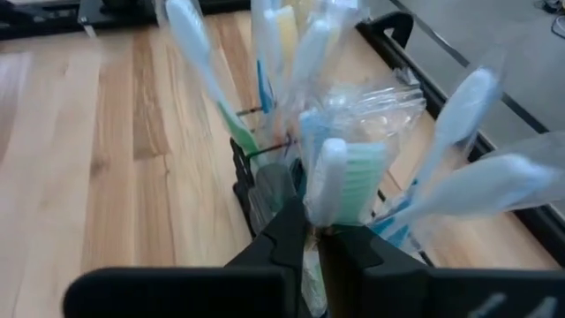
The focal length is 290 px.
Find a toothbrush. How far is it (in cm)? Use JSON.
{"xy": [483, 189], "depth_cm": 8.2}
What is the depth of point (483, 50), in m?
2.02
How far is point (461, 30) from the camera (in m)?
2.18
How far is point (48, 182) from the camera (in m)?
0.29
